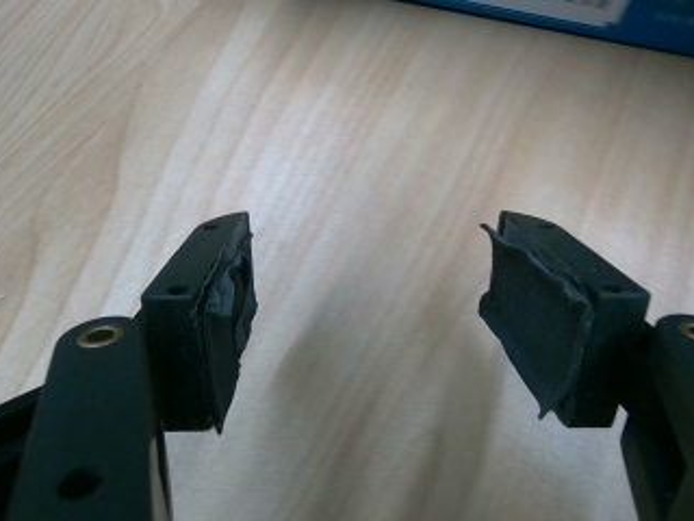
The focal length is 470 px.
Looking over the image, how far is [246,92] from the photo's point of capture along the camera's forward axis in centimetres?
15.6

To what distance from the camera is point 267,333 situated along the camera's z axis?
0.121m

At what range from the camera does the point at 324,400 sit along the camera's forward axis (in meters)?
0.113

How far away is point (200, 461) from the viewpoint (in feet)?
0.357

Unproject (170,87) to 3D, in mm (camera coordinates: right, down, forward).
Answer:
(-61, -59, 160)

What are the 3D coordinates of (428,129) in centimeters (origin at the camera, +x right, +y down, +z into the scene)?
(2.5, -4.0, 14.4)

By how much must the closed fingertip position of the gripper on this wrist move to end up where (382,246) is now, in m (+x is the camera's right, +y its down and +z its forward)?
(0.001, -0.006, 0.017)

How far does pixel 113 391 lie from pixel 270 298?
6.6 cm

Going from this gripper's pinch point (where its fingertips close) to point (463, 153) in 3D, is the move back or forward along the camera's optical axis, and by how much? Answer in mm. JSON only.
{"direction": "forward", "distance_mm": 28}

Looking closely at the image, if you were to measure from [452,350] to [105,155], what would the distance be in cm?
12.3

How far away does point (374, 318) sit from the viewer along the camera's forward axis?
0.120 m

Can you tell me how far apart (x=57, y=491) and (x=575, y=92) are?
15.9 cm

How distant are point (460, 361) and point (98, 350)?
8.0 cm

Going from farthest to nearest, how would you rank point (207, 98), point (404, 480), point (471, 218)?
point (207, 98)
point (471, 218)
point (404, 480)

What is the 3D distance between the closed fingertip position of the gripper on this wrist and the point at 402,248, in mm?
18

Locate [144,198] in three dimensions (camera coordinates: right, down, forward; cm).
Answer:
(-6.1, -1.9, 14.2)

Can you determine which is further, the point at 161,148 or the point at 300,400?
the point at 161,148

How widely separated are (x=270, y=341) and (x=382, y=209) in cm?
4.8

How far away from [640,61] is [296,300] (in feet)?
0.430

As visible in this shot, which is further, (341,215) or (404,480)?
(341,215)

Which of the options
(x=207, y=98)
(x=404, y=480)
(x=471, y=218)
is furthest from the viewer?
(x=207, y=98)

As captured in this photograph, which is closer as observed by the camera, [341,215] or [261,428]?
[261,428]

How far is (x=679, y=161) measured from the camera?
0.434 feet

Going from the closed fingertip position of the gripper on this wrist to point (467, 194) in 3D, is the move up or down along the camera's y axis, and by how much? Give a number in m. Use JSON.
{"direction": "up", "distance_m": 0.021}

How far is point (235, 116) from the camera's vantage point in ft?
0.500

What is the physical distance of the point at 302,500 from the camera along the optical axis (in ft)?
0.341

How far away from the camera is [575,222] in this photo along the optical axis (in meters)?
0.127
